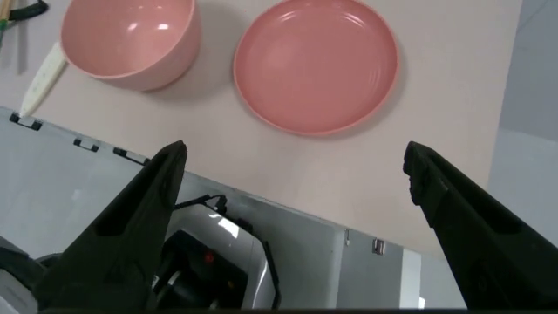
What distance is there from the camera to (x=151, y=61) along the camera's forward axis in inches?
13.44

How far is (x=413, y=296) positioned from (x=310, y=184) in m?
0.14

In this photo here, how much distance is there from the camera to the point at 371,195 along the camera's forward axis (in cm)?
26.5

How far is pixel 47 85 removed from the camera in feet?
1.19

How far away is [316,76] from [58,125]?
319 mm

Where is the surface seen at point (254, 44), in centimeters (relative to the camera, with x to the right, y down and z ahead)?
(-2.6, -12.7, 32.3)

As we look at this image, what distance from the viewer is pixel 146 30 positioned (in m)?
0.34

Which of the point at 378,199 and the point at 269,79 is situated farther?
the point at 269,79

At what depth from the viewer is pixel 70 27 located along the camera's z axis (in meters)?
0.31

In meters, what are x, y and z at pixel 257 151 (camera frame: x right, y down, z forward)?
(-0.020, -0.004, 0.296)

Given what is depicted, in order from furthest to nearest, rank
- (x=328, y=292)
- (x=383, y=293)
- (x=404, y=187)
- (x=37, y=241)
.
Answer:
(x=37, y=241) > (x=328, y=292) > (x=383, y=293) > (x=404, y=187)

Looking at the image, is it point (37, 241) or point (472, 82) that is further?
point (37, 241)

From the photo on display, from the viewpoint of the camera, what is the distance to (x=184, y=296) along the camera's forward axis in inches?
33.75

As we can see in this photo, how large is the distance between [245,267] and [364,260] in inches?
18.44

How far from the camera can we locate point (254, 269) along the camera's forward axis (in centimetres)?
81.9

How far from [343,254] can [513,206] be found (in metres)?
0.57

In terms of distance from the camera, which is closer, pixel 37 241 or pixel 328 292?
pixel 328 292

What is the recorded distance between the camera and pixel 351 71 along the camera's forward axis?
30.5cm

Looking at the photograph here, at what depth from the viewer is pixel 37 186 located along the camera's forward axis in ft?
4.16

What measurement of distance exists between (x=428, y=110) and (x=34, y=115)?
1.523 feet

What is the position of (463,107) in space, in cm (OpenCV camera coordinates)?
(18.1, -4.6, 27.4)

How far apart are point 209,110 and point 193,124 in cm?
2.4

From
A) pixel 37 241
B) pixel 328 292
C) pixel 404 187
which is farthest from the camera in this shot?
pixel 37 241
